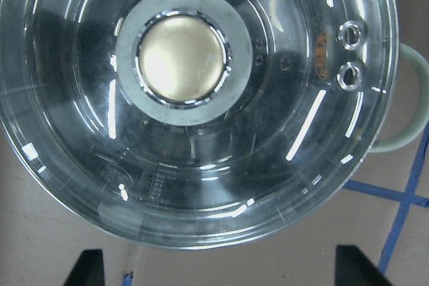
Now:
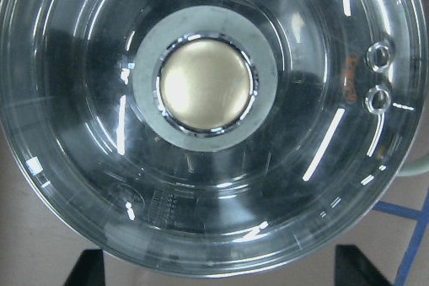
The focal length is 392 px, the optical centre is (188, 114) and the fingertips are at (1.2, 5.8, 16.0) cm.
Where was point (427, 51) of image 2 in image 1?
[398, 30]
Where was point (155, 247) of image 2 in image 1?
[147, 224]
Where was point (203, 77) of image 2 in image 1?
[179, 51]
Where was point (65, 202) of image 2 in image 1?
[61, 186]
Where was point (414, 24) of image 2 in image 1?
[385, 4]
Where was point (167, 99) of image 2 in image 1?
[146, 74]
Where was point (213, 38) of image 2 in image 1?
[189, 15]
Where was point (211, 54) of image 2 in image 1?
[186, 29]
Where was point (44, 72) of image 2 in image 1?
[34, 53]
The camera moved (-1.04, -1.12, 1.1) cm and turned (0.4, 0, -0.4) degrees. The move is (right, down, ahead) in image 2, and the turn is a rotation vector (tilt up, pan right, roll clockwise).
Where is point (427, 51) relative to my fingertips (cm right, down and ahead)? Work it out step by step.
Match in image 1: (398, 30)
Lens distortion: small
Without the rotation = (398, 30) rotated by (-0.4, 0, 0.4) degrees = (398, 34)
Disparity in x = 398 - 427 = -29 px
Pixels from centre = 398 - 188 = 210 px
Depth = (focal length * move right - pixels from centre * move ahead) / disparity = (392 * (-1.04) - 210 * 1.1) / (-29) = (-407.68 - 231) / (-29) = -638.68 / (-29) = 22.0 cm
Right of the camera = (x - centre x) * depth / focal length = (427 - 188) * 22.0 / 392 = 13.4 cm
Down from the camera = (y - centre y) * depth / focal length = (51 - 114) * 22.0 / 392 = -3.5 cm
Offset = (right, down, depth) - fingertips = (13.4, -3.5, 22.0) - (1.2, 5.8, 16.0) = (12.2, -9.3, 6.0) cm
Would the fingertips close on that exact spot? no
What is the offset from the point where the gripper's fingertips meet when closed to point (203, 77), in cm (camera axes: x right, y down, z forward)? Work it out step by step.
Match in image 1: (179, 51)
Lens distortion: small
Without the rotation = (179, 51) rotated by (-0.4, 0, 0.4) degrees = (179, 54)
Disparity in x = 179 - 203 = -24 px
Pixels from centre = 179 - 188 = -9 px
Depth = (focal length * move right - pixels from centre * move ahead) / disparity = (392 * (-1.04) - (-9) * 1.1) / (-24) = (-407.68 - (-9.9)) / (-24) = -397.78 / (-24) = 16.6 cm
Right of the camera = (x - centre x) * depth / focal length = (203 - 188) * 16.6 / 392 = 0.6 cm
Down from the camera = (y - centre y) * depth / focal length = (77 - 114) * 16.6 / 392 = -1.6 cm
Offset = (right, down, depth) - fingertips = (0.6, -1.6, 16.6) - (1.2, 5.8, 16.0) = (-0.6, -7.4, 0.6) cm
Would the fingertips close on that exact spot? no
